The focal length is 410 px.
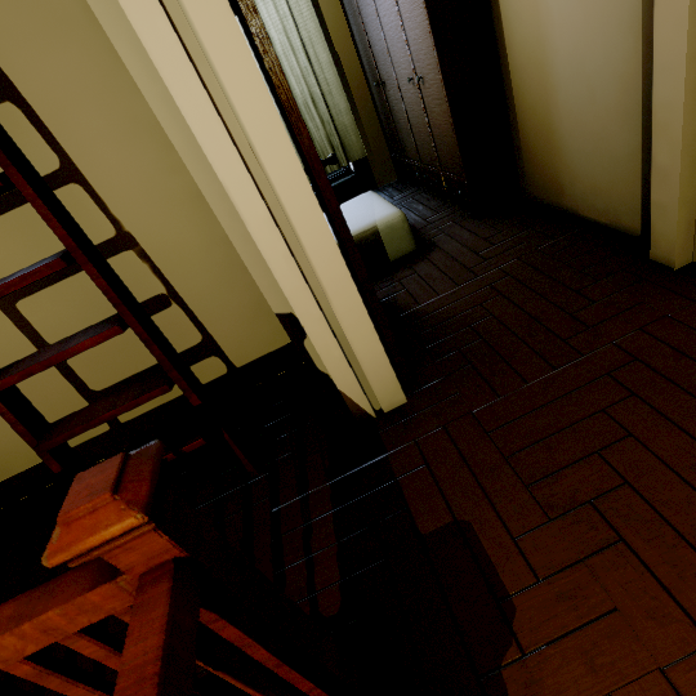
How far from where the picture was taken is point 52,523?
7.99 feet

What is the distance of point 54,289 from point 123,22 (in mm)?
1443

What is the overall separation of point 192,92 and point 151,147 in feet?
2.71

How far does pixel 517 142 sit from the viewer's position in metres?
3.02

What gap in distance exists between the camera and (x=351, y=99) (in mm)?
4504

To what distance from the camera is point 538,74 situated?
2468 millimetres

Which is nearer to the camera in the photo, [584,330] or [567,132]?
[584,330]

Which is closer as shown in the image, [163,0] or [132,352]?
[163,0]

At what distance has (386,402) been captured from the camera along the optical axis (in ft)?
6.65

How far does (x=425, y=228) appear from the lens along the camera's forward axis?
3.56m

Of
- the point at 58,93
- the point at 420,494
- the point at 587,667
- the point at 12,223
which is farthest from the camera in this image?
the point at 12,223

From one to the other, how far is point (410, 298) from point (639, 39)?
172 centimetres

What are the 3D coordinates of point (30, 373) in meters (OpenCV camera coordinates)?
(-1.23, 0.09, 1.68)

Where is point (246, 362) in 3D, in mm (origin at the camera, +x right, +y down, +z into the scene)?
(-619, 88, 2598)

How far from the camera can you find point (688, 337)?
1679 millimetres

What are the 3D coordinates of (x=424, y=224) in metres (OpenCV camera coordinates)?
(0.70, -1.11, 3.64)

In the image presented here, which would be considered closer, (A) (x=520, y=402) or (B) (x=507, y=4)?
(A) (x=520, y=402)

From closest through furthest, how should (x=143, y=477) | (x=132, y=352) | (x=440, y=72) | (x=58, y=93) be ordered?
1. (x=143, y=477)
2. (x=58, y=93)
3. (x=132, y=352)
4. (x=440, y=72)

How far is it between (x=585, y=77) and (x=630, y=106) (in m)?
0.34

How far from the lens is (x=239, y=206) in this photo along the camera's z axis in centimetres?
142

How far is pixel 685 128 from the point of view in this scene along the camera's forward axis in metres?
1.62

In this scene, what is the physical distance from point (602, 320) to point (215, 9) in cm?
197

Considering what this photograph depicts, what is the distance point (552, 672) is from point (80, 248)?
2.02 metres
